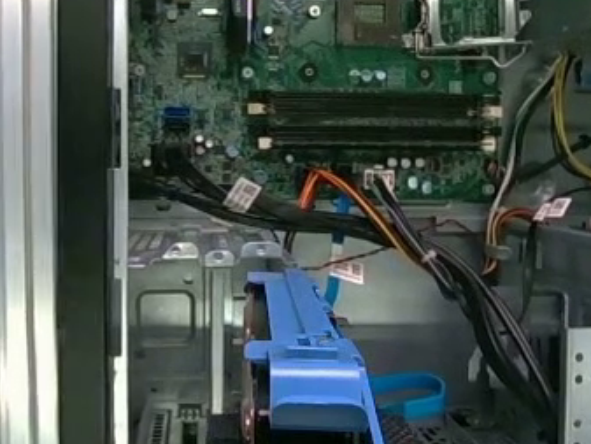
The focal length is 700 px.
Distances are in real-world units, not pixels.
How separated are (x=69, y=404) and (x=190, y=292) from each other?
18.0cm

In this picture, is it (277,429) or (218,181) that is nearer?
(277,429)

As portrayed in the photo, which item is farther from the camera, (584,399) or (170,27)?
(170,27)

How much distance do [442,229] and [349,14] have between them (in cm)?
15.1

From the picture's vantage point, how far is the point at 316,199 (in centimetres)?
42.0

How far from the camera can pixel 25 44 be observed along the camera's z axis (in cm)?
42.7

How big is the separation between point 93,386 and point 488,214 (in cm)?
28.8

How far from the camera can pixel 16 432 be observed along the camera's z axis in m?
0.45

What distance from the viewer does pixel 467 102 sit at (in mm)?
447

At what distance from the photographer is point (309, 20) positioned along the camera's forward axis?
0.43 metres

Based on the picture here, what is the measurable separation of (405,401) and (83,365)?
5.30 inches

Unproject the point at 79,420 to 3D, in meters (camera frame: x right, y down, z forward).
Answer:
(-0.086, 0.079, 0.277)

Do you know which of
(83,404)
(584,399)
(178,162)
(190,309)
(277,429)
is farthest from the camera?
(190,309)

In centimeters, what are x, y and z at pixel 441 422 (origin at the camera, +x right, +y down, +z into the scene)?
(9.7, 13.3, 47.8)

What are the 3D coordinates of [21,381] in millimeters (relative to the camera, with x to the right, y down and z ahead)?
(-176, 102, 442)

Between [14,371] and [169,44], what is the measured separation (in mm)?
230

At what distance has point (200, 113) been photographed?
0.43 meters

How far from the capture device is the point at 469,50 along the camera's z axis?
17.63 inches

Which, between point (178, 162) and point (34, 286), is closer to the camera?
point (178, 162)

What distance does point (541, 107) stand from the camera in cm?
46.4

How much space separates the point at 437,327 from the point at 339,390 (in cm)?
36.9

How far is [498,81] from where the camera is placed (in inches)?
18.12

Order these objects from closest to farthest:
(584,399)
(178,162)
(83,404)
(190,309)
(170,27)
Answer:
(83,404) < (584,399) < (178,162) < (170,27) < (190,309)
